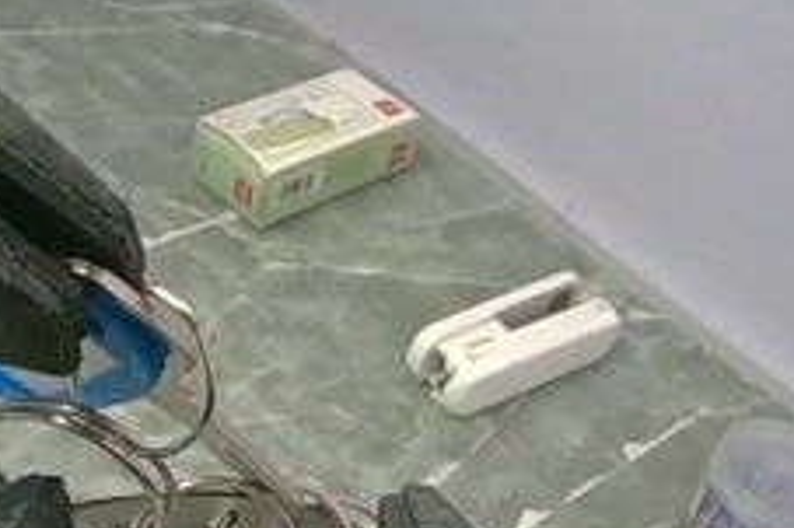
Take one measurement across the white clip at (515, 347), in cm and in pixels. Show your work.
True span ≈ 4.2 cm
Edge pixels: (496, 301), (531, 385)
Apparent span = √((531 − 496)² + (385 − 301)²) = 91 px
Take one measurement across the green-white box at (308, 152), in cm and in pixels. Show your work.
True span ≈ 6.1 cm
Edge pixels: (283, 91), (327, 197)
Apparent span = √((327 − 283)² + (197 − 91)²) = 115 px
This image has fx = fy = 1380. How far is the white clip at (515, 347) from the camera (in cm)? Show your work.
Depth = focal length × true span ÷ apparent span = 1380 × 4.2 ÷ 91 = 63.7 cm
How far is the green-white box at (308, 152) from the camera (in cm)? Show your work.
Depth = focal length × true span ÷ apparent span = 1380 × 6.1 ÷ 115 = 73.2 cm
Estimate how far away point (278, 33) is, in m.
0.84
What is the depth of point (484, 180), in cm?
75.7
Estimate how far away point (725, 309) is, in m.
0.71
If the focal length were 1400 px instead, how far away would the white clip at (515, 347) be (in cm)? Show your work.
Depth = focal length × true span ÷ apparent span = 1400 × 4.2 ÷ 91 = 64.6 cm
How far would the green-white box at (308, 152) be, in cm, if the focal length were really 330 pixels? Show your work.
Depth = focal length × true span ÷ apparent span = 330 × 6.1 ÷ 115 = 17.5 cm
